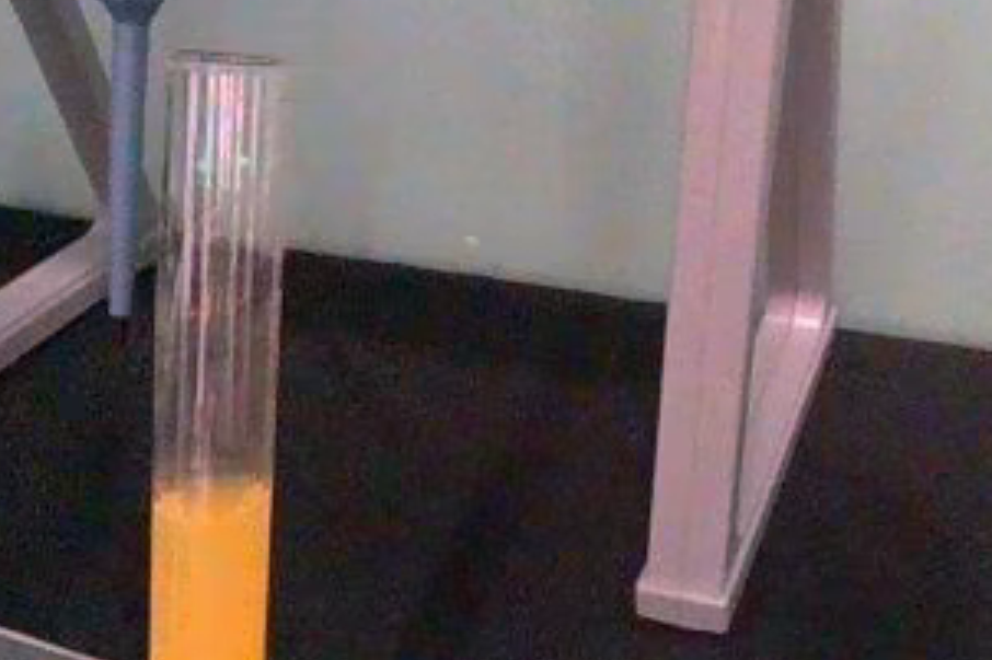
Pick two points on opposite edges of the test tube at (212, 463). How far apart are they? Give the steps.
Physical span ≈ 1.8 cm
Edges: (157, 462), (272, 466)
Span in pixels = sqrt((272 - 157)^2 + (466 - 462)^2) = 115 px
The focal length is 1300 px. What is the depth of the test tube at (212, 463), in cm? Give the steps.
Depth = focal length * physical span / span in pixels = 1300 * 1.8 / 115 = 20.3 cm
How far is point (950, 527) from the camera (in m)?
0.378
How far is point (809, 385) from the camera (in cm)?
42.2
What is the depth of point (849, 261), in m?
0.471
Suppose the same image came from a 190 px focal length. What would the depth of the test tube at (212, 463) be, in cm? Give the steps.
Depth = focal length * physical span / span in pixels = 190 * 1.8 / 115 = 3.0 cm
